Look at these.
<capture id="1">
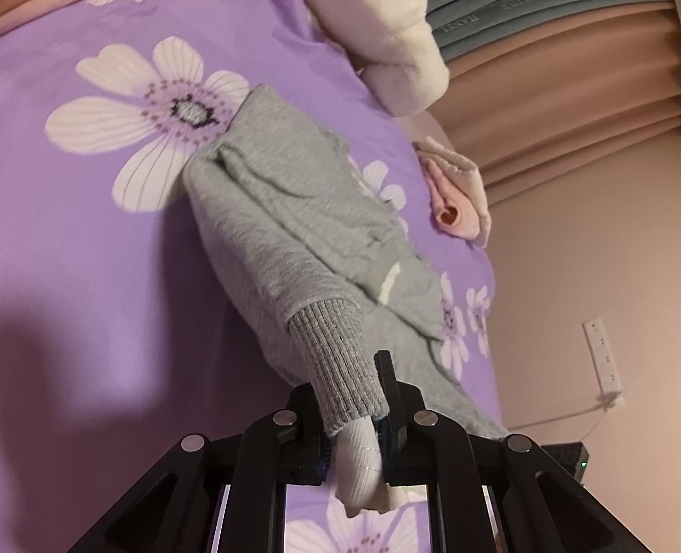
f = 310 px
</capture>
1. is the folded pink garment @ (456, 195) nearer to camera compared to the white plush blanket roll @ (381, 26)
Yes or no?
No.
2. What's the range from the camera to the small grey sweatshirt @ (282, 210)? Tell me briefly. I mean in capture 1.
Close to 0.276 m.
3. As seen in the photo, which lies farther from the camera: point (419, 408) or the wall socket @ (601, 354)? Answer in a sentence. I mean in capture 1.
The wall socket @ (601, 354) is more distant.
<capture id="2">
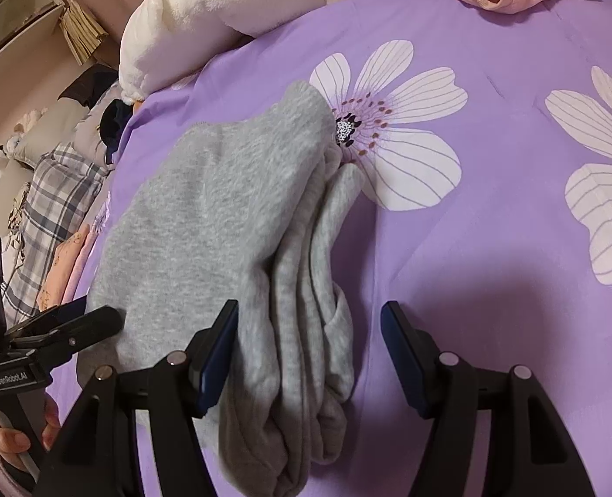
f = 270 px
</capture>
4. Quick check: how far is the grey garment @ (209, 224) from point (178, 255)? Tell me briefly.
Close to 0.027 m.
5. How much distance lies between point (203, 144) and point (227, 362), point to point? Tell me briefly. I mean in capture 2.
Roughly 0.159 m in a straight line.
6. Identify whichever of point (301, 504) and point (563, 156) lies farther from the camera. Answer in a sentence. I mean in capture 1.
The farther one is point (563, 156).
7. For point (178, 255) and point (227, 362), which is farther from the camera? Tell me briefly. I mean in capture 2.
Point (178, 255).
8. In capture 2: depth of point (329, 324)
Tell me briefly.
Close to 0.103 m.
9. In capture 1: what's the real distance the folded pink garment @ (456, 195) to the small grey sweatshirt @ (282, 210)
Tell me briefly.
Looks like 0.525 m.
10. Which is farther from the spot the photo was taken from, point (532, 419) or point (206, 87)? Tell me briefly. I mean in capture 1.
point (532, 419)
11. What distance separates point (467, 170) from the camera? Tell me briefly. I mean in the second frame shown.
Close to 0.134 m.
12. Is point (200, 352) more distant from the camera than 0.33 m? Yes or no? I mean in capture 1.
No.
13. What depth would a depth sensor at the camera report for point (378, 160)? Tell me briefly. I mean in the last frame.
0.174 m from the camera.
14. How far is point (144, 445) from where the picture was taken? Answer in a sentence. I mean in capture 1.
The camera is 0.120 m from point (144, 445).
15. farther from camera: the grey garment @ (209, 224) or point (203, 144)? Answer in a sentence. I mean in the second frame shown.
That's point (203, 144).
